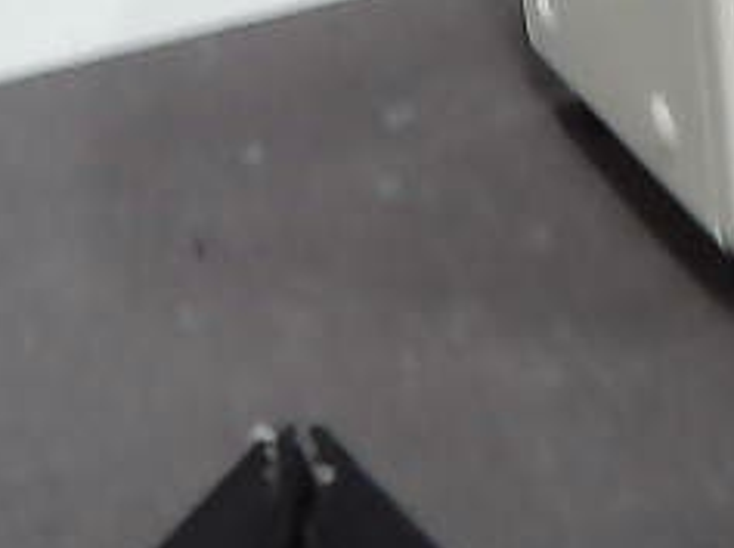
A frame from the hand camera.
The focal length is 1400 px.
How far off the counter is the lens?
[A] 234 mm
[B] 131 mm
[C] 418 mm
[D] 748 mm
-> [A] 234 mm
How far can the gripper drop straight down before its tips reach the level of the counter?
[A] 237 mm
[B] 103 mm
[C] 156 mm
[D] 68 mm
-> [C] 156 mm
